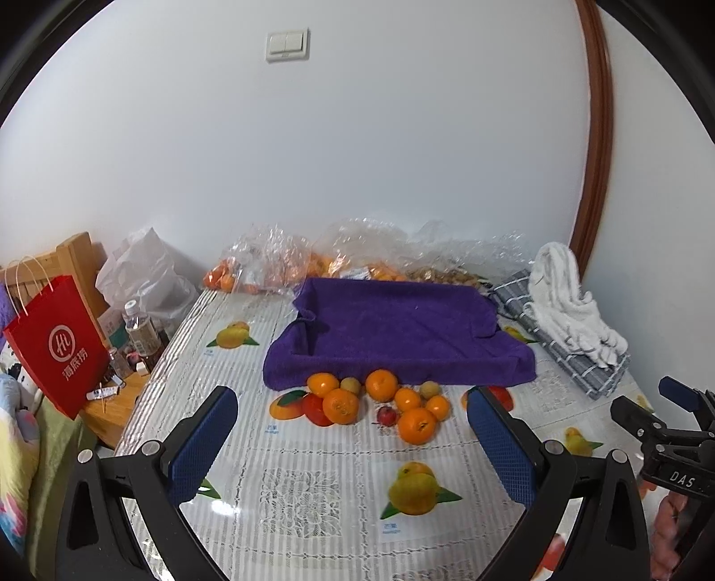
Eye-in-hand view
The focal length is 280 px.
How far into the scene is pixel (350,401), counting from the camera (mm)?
295 millimetres.
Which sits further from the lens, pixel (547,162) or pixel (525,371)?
Pixel (547,162).
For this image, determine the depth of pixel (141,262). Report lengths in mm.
442 millimetres.
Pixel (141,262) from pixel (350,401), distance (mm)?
503 millimetres.
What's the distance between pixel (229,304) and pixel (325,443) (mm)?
326 millimetres.
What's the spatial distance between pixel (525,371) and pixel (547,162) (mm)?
533 millimetres.
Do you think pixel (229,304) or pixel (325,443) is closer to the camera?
Pixel (325,443).
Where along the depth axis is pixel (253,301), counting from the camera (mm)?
490 millimetres.
